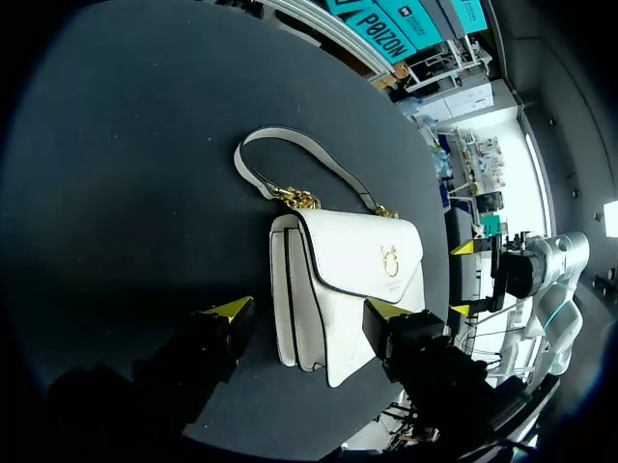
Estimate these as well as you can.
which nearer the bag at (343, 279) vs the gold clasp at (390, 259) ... The bag.
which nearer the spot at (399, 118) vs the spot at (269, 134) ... The spot at (269, 134).
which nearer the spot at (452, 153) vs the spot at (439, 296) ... The spot at (439, 296).
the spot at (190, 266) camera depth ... 12.7 centimeters.
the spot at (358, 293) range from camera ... 14.7 centimeters.
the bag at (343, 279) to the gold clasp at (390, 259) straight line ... 7.4 centimeters.
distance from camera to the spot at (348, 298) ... 14.2 centimeters.
